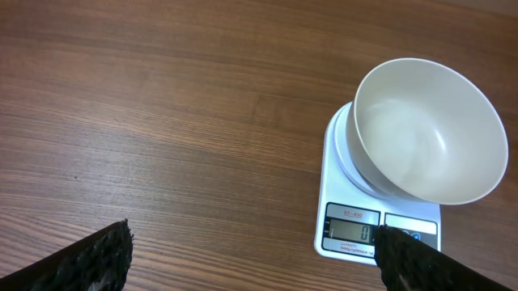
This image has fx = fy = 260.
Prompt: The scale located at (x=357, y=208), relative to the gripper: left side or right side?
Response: right

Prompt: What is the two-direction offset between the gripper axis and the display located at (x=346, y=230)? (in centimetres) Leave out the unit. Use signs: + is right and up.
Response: 10.2, -15.3

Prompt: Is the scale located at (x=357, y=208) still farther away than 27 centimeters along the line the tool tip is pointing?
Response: No.

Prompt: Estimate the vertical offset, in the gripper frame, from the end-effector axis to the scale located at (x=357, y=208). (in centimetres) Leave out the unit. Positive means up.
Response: -13.4

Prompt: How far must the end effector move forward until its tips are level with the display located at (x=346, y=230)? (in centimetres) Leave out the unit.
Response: 16.2

